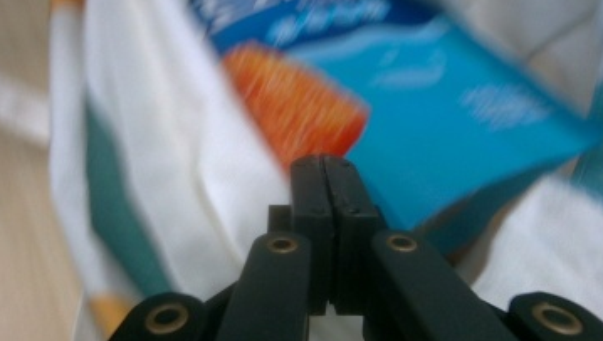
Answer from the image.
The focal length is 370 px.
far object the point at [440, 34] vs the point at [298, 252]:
point at [440, 34]
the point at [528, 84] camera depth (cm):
14.8
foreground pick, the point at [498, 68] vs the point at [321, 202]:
point at [321, 202]
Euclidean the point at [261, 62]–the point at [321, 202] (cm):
8.6
